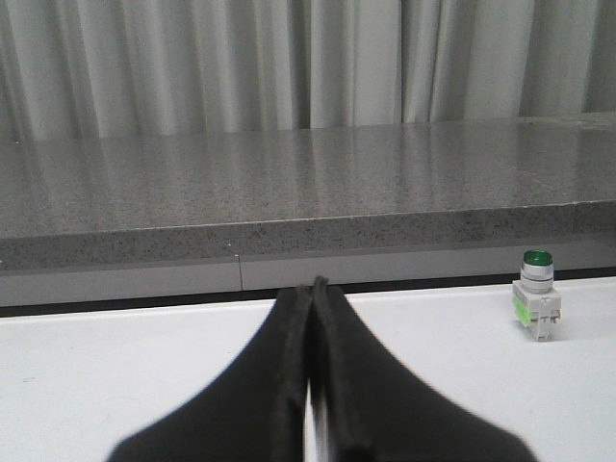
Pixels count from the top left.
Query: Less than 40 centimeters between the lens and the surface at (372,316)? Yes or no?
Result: no
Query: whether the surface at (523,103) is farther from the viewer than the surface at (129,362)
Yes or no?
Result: yes
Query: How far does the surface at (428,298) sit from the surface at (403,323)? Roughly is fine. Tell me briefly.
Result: 6 centimeters or so.
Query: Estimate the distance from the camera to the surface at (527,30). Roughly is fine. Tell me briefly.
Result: Maybe 110 centimeters.
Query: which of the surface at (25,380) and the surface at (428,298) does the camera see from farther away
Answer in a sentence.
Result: The surface at (428,298) is further.
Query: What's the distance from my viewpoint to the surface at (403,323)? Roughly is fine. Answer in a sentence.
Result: I'd say 49 centimeters.
